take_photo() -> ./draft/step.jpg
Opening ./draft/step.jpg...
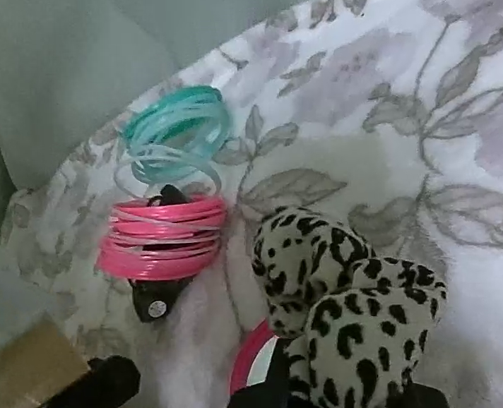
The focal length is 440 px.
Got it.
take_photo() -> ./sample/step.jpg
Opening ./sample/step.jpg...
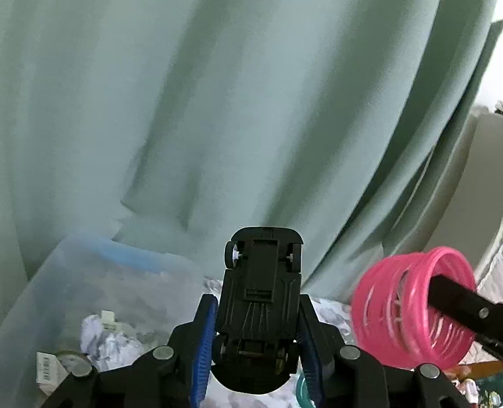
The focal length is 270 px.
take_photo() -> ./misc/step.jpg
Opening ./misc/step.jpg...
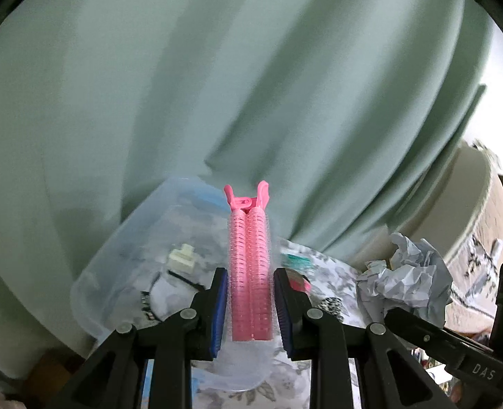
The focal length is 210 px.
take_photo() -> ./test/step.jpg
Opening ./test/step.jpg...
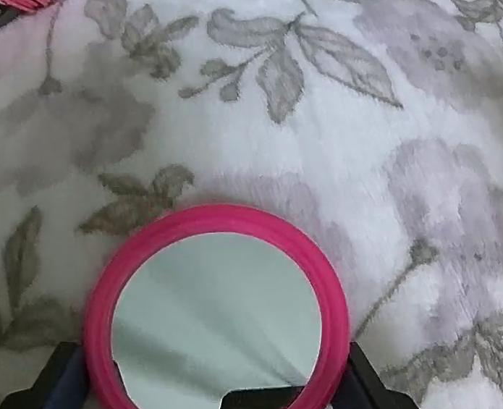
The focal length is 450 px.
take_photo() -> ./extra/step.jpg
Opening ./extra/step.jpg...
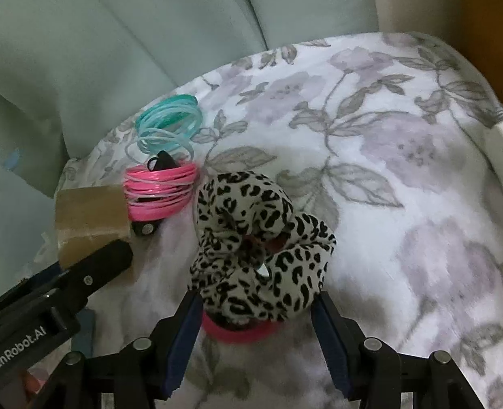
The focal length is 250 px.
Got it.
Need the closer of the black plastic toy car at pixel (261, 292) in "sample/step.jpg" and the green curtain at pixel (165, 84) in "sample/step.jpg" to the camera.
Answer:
The black plastic toy car.
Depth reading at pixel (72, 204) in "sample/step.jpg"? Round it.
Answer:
About 37 centimeters.
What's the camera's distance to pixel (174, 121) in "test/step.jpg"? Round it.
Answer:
About 15 centimeters.
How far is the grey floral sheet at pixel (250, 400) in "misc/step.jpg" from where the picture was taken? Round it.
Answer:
About 23 centimeters.
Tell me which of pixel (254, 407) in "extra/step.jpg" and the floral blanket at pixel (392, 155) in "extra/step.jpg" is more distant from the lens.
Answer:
The floral blanket at pixel (392, 155) in "extra/step.jpg".
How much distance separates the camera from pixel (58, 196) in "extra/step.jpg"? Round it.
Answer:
About 14 centimeters.
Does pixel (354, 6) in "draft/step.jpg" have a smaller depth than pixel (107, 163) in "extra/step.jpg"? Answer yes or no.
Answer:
Yes.
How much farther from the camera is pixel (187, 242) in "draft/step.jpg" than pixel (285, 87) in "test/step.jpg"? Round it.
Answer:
5 centimeters.
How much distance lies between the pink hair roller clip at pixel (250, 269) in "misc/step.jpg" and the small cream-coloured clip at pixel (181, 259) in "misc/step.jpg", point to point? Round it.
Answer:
About 31 centimeters.
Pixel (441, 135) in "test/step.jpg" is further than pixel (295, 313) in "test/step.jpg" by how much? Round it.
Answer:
About 4 centimeters.
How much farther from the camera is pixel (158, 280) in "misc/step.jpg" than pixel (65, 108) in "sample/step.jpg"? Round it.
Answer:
6 centimeters.
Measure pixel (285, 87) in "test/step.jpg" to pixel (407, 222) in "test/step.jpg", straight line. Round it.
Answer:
About 6 centimeters.
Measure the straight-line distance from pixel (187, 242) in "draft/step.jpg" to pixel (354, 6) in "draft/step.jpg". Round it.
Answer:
About 18 centimeters.
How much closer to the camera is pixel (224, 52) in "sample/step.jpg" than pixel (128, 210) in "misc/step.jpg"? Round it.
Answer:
11 centimeters.
